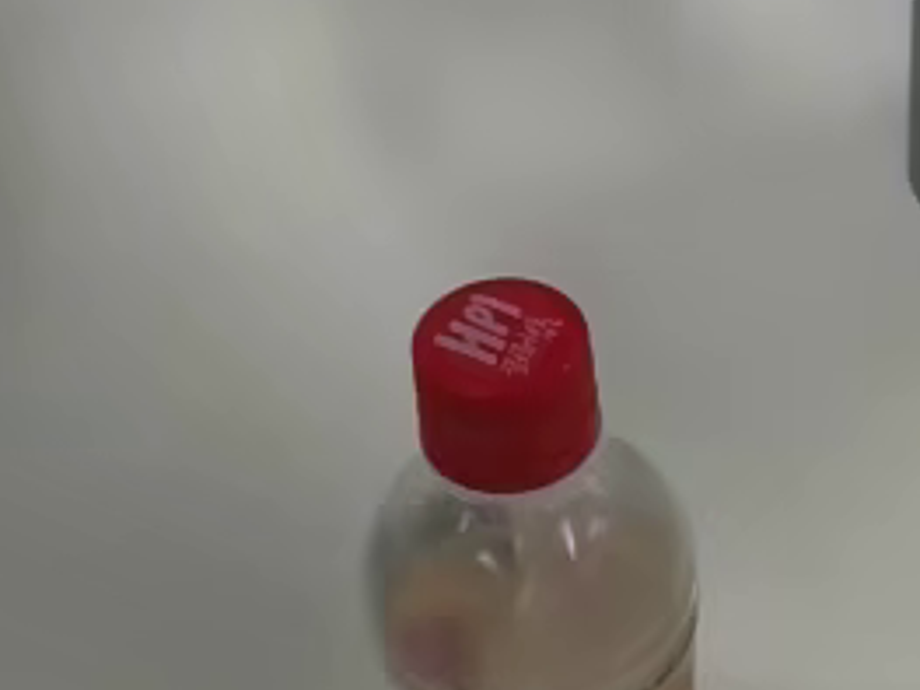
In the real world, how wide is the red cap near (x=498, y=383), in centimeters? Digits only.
2.9

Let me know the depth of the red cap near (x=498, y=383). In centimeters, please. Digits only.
22.0

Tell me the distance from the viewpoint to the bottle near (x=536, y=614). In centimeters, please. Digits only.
24.7

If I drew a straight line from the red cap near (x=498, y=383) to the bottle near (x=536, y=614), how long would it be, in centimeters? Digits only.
4.9

